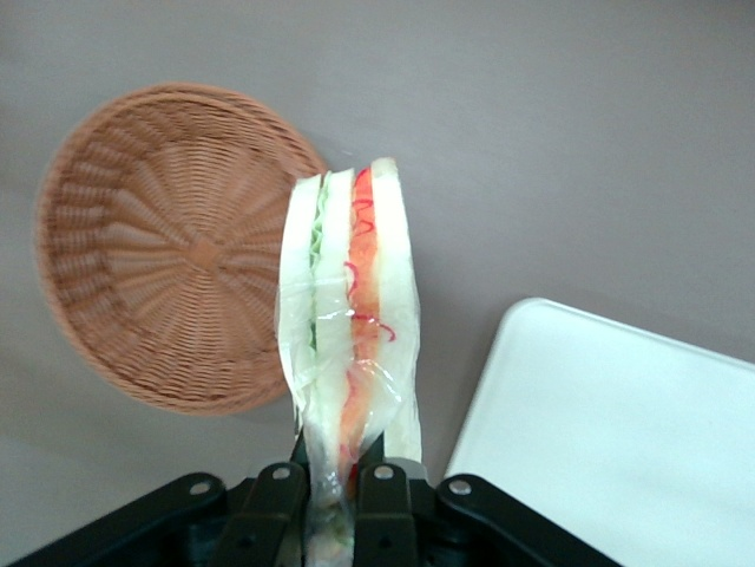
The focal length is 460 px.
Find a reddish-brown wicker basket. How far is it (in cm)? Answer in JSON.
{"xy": [163, 201], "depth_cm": 44.1}
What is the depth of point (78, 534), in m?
0.09
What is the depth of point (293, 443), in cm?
48.4
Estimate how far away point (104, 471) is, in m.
0.51
